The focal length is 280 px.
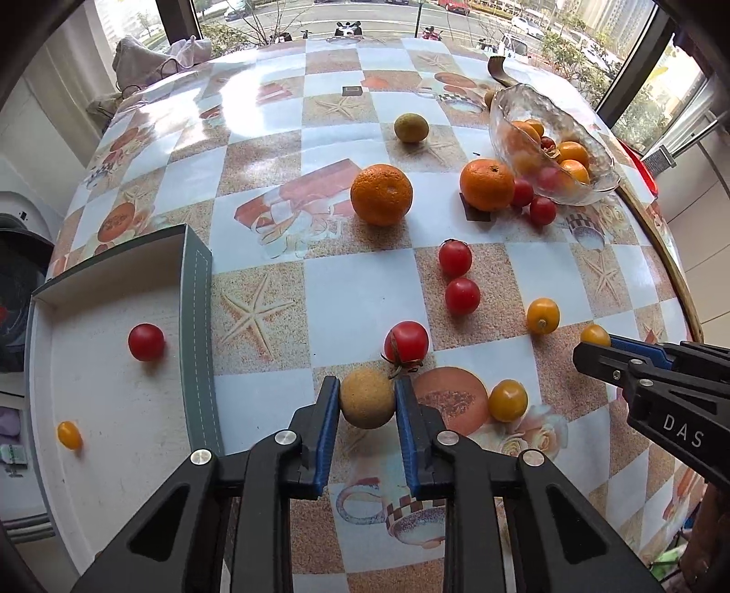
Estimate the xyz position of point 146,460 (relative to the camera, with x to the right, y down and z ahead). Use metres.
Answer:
(-0.141, 0.095, 0.119)

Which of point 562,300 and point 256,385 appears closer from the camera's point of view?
point 256,385

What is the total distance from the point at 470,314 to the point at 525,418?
0.242 feet

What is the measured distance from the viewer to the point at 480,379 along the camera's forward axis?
149mm

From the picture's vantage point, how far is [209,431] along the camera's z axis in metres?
0.119

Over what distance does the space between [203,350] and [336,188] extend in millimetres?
135

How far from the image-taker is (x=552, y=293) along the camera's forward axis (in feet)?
0.546

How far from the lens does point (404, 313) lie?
0.158 meters

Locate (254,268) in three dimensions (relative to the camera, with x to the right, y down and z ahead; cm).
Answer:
(-7.0, -2.6, 16.3)

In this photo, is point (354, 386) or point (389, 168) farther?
point (389, 168)

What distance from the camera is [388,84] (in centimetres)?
22.9

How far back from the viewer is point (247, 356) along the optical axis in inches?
5.80

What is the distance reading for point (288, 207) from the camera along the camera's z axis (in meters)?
0.176

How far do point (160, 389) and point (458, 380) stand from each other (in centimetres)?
17.9

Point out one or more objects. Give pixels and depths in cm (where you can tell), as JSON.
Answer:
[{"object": "tan round fruit", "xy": [367, 398], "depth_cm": 11.1}, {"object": "bench", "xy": [361, 288], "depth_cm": 16.1}, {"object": "box", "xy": [114, 388]}, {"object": "stemmed red tomato", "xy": [407, 343], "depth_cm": 13.5}]

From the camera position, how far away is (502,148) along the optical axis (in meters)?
0.175

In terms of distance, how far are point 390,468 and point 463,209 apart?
0.563ft

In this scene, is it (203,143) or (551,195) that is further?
(203,143)
